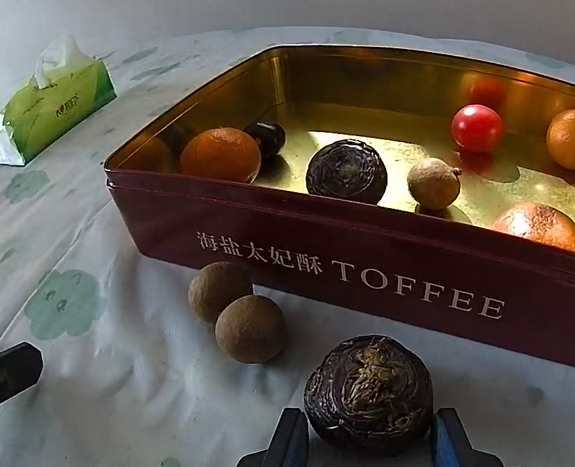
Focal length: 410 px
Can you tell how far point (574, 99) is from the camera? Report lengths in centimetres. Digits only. 20.1
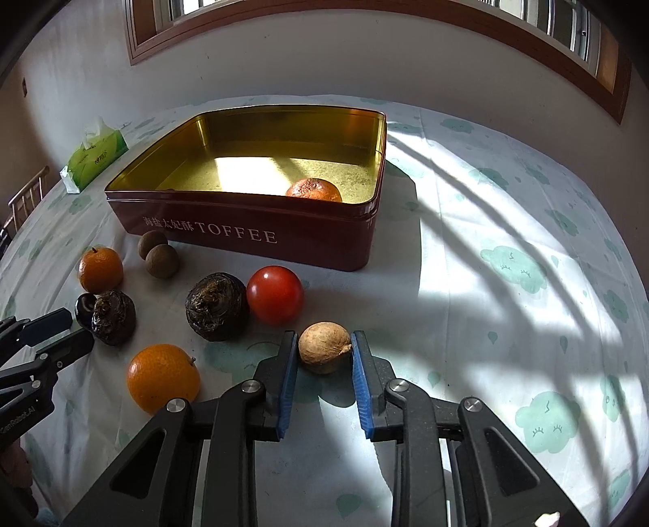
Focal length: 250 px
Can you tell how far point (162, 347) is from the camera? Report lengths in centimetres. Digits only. 9.9
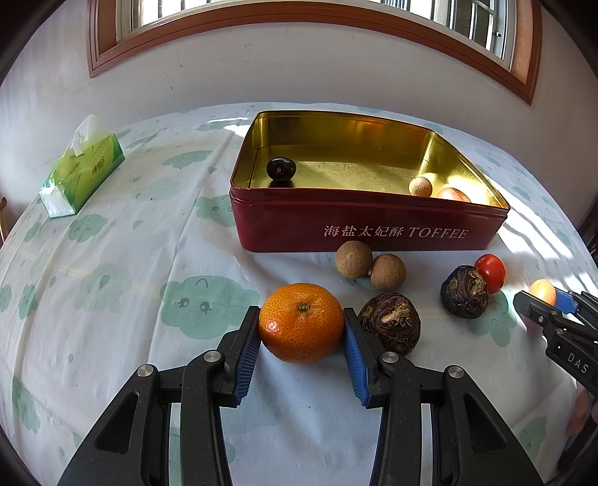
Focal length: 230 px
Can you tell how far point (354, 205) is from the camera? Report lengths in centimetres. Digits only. 13.2
